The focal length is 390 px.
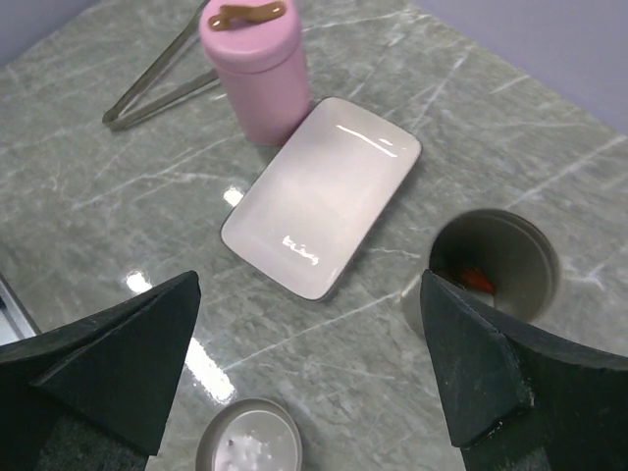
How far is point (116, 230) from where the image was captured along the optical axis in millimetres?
508

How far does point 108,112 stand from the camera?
551 millimetres

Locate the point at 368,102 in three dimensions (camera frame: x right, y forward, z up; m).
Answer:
(0.067, 0.547, 0.186)

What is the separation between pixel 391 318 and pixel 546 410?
38.8 cm

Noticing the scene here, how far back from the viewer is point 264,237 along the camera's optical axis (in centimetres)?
47.2

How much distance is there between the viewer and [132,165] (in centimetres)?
54.1

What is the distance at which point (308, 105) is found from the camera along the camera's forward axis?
1.674 feet

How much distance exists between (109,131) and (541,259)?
57.9 cm

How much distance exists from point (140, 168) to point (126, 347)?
503 mm

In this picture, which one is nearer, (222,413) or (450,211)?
(222,413)

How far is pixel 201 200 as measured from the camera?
0.514 metres

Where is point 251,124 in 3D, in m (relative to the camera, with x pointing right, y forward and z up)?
(-0.090, 0.496, 0.141)

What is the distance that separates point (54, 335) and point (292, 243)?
0.386m

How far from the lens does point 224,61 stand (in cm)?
39.4

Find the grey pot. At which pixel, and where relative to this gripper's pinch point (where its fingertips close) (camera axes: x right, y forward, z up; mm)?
[496,259], offset (183, 242, -8)

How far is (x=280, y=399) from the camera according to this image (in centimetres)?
42.4

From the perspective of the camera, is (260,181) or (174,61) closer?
(260,181)

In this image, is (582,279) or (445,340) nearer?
(445,340)
